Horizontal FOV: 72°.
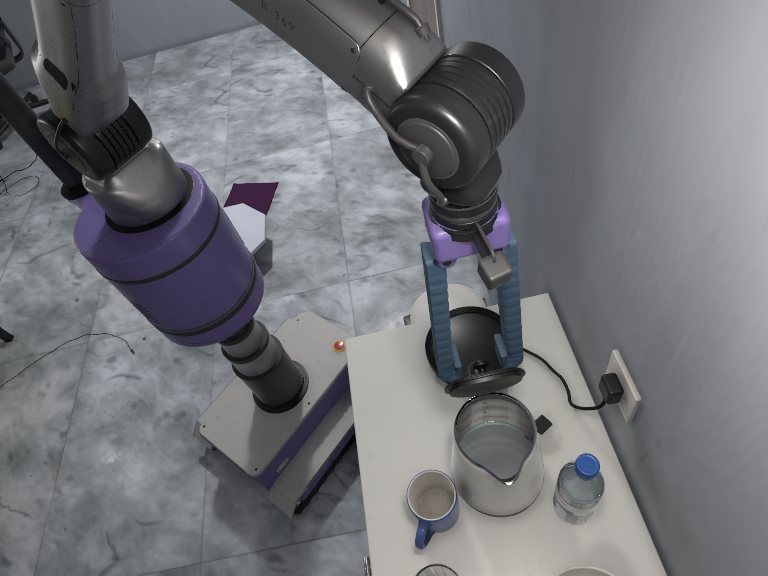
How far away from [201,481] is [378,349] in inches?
45.52

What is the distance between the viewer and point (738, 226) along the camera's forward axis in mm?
433

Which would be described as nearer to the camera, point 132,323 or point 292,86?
point 132,323

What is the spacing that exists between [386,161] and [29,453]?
80.32 inches

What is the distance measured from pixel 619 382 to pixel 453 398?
33.4cm

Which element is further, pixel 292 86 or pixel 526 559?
pixel 292 86

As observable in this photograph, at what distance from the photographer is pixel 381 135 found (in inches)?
112.41

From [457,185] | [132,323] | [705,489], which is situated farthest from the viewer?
[132,323]

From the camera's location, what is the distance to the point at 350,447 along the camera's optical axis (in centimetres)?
186.1

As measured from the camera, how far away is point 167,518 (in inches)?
72.31

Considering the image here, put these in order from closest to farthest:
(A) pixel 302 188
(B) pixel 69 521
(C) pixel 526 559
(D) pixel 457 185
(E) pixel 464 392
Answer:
(D) pixel 457 185 → (E) pixel 464 392 → (C) pixel 526 559 → (B) pixel 69 521 → (A) pixel 302 188

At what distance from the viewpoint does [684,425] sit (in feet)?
2.04

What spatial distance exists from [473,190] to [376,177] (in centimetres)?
227.7

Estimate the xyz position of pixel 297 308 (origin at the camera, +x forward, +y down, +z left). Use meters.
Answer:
(2.270, 0.089, 0.374)

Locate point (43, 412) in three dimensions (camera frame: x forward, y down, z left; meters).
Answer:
(2.204, 0.522, 1.428)

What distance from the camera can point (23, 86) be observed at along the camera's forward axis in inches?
157.70

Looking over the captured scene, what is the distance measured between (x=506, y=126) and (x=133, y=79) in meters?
4.09

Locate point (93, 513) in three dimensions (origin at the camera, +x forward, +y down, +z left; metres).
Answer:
(1.900, 0.815, 1.050)

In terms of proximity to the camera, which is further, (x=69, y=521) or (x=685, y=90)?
(x=69, y=521)

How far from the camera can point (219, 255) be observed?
114.4cm

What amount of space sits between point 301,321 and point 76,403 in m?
1.08

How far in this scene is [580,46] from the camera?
663 mm

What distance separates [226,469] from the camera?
6.237 feet
